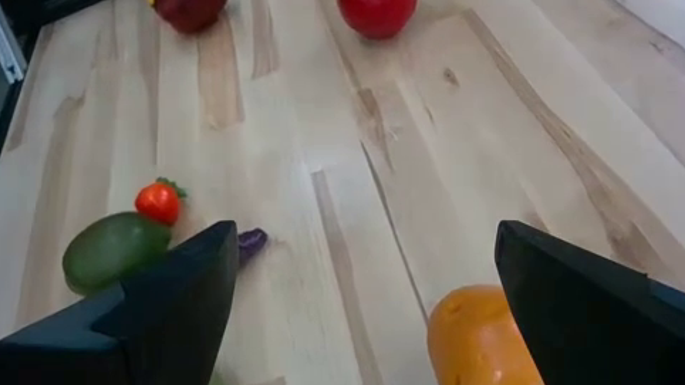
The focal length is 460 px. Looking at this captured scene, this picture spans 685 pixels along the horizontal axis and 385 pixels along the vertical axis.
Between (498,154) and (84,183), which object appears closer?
(498,154)

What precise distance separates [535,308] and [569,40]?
31.9 centimetres

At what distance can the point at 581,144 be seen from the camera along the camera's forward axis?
11.79 inches

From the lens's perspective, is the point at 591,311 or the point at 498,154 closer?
the point at 591,311

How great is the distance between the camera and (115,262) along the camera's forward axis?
30.3cm

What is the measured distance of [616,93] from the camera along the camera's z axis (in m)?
0.312

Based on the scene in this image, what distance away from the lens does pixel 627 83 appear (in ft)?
1.028

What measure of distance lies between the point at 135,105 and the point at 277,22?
16.6 cm

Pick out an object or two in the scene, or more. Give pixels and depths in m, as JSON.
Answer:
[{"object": "orange pepper", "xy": [486, 358], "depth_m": 0.199}]

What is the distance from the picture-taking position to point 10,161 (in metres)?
0.465

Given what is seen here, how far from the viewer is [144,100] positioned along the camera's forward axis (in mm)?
458

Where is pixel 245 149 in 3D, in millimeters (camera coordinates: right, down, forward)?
(-81, -35, 380)

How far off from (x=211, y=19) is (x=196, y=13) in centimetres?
1.8

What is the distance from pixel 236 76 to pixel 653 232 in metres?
0.353

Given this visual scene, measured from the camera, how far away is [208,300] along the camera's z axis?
8.7cm

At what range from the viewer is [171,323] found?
0.072 m

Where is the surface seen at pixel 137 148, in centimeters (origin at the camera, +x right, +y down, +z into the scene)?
(-18.9, -4.1, 42.0)
